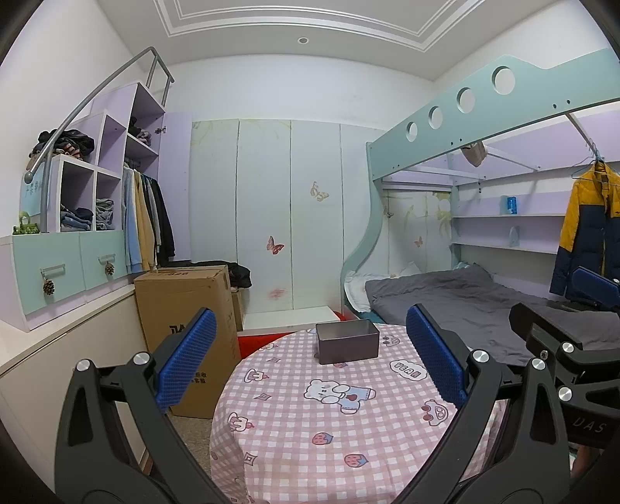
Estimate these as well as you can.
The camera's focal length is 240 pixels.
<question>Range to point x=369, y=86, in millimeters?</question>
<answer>Maybe 1821 millimeters.</answer>
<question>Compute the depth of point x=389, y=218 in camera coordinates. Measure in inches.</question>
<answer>The camera is 73.3 inches from point x=389, y=218.</answer>
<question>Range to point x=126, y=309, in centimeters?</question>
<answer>About 78.9 centimeters.</answer>
